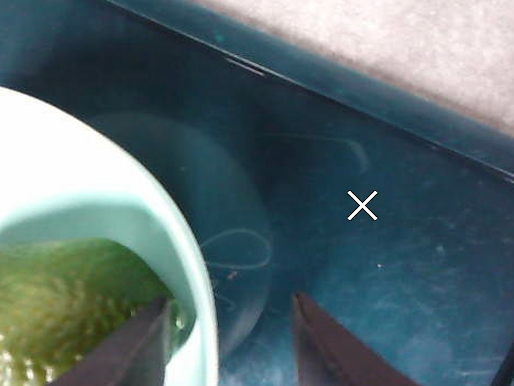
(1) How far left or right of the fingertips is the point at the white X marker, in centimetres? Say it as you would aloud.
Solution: Right four centimetres
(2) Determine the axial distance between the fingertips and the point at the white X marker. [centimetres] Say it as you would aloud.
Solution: Three centimetres
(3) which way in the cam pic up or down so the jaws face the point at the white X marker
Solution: Up
